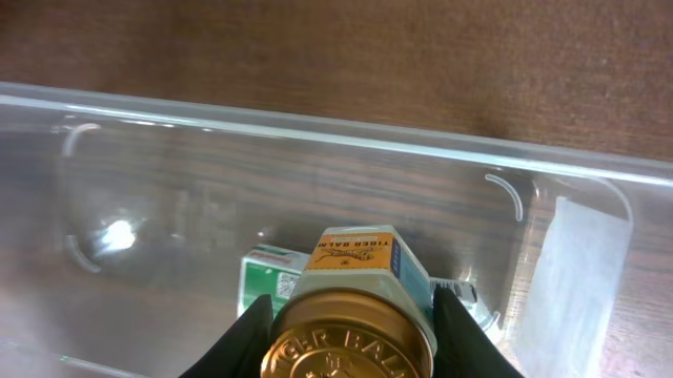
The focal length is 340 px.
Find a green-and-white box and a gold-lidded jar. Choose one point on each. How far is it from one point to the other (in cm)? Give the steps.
Green-and-white box: at (271, 264), depth ~ 18.1 cm
Gold-lidded jar: at (344, 335), depth ~ 6.8 cm
Offset across the image ~ 3.6 cm
Depth offset = 18.1 - 6.8 = 11.3 cm
Straight-line distance = sqrt(offset across the image**2 + depth offset**2) = sqrt(3.6**2 + 11.3**2) = 11.9 cm
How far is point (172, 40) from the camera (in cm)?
20.2
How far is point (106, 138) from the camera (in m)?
0.22
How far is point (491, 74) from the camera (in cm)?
17.8
